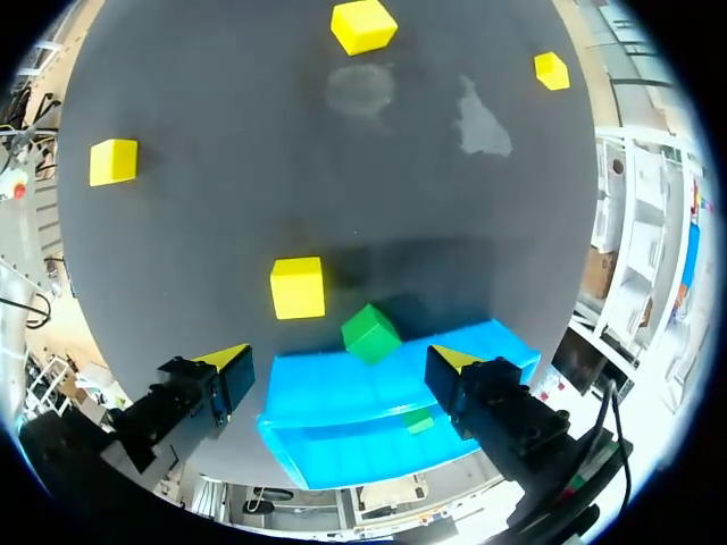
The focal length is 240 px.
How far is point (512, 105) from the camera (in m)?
0.130
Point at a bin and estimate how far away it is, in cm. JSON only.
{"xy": [375, 385], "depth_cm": 14.8}
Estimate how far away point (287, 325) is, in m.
0.173
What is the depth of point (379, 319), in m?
0.159
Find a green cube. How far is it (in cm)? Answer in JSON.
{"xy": [372, 332], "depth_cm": 15.0}
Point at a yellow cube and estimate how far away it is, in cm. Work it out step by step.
Pixel: (298, 287)
Opposite edges: (270, 291), (324, 286)
Span in the image = √((324 − 270)² + (291 − 286)²) = 54 px
Real span ≈ 3.1 cm
Depth = focal length × real span ÷ span in the image = 240 × 3.1 ÷ 54 = 13.8 cm
